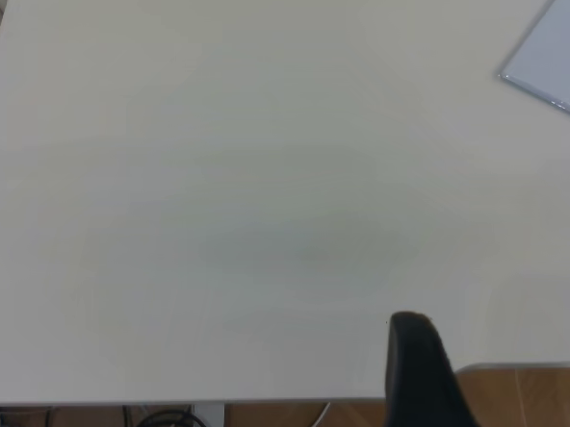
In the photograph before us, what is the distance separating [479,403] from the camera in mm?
1224

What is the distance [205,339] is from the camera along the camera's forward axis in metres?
0.443

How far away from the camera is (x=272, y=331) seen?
1.459ft

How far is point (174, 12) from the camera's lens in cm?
59.0

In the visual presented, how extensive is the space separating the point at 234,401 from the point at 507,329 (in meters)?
0.209

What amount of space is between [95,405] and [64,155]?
0.217 m

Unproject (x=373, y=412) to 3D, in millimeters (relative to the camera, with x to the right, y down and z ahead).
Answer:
(186, 420, 1244)

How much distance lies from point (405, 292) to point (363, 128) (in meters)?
0.156

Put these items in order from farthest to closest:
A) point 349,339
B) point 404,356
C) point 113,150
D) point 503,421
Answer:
1. point 503,421
2. point 113,150
3. point 349,339
4. point 404,356

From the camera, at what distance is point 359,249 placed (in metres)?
0.473

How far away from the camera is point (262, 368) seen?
0.432m

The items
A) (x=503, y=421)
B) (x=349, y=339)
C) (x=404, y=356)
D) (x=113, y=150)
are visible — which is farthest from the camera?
(x=503, y=421)

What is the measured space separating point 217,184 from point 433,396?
0.423 metres

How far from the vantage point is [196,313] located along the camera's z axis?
453mm

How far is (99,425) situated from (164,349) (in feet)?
3.208

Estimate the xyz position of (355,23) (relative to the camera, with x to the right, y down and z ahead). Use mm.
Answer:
(69, -185, 579)

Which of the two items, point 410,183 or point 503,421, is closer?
point 410,183

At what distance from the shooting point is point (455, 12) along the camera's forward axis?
581 mm

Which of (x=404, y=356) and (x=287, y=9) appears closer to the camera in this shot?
(x=404, y=356)

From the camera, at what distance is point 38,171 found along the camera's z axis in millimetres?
512

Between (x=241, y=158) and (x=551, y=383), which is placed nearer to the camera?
(x=241, y=158)

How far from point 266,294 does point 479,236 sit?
178 mm

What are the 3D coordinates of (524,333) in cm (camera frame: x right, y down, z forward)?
(17.8, 8.9, 44.0)
